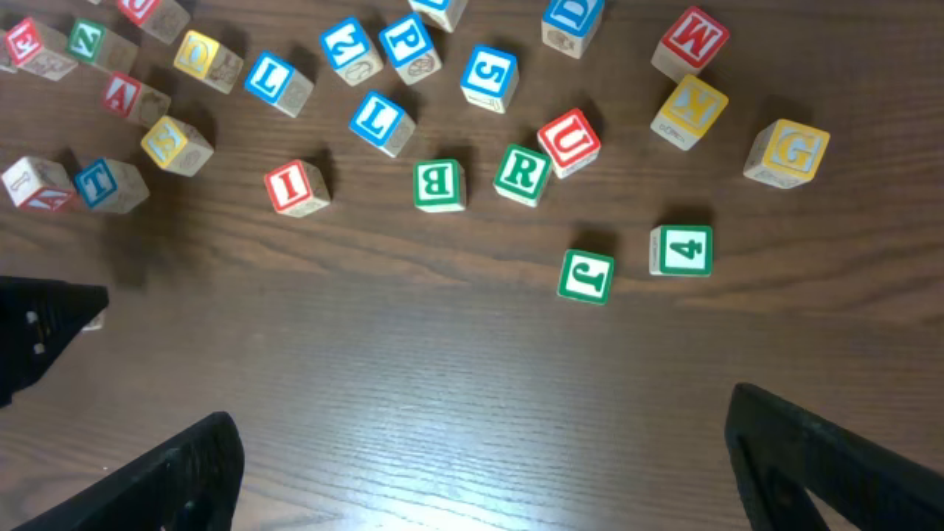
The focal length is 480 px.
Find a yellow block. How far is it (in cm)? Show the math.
Position in the image: (198, 50)
Opposite edges: (186, 73), (205, 36)
Size in pixels = √((205 - 186)² + (73 - 36)²) = 42 px
Actual size ≈ 3.0 cm
Depth = focal length × actual size / size in pixels = 480 × 3.0 / 42 = 34.3 cm
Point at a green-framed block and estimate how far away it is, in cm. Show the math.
Position in the image: (587, 270)
Opposite edges: (563, 272), (612, 282)
Size in pixels = √((612 - 563)² + (282 - 272)²) = 50 px
Actual size ≈ 3.1 cm
Depth = focal length × actual size / size in pixels = 480 × 3.1 / 50 = 29.8 cm
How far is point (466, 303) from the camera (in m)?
0.342
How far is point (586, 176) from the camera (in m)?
0.330
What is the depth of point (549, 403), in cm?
32.9
